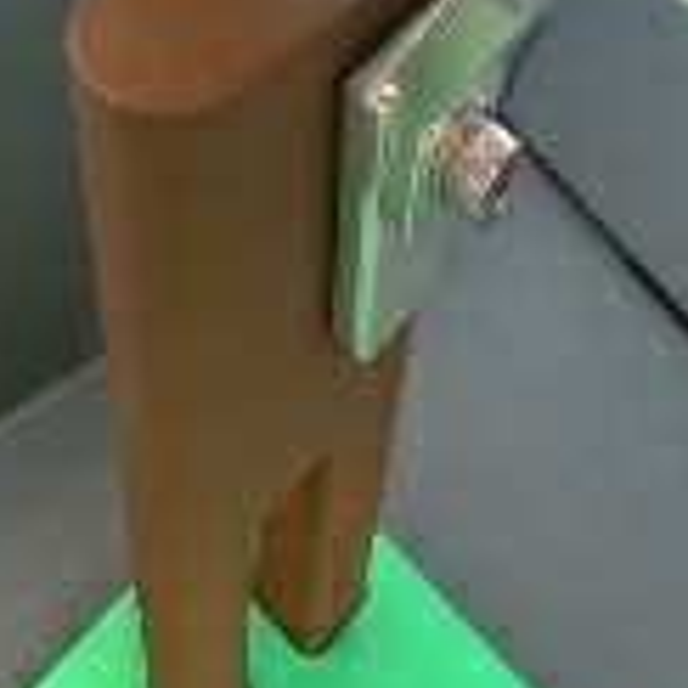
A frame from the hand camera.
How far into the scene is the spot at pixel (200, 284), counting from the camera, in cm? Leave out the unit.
11.7
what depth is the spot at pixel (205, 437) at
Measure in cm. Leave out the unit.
13.5
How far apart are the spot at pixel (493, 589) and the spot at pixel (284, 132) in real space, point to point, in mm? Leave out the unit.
212
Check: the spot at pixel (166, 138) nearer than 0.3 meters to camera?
yes
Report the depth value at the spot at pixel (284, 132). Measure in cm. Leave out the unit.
11.5
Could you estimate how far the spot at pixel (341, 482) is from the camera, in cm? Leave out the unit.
18.5
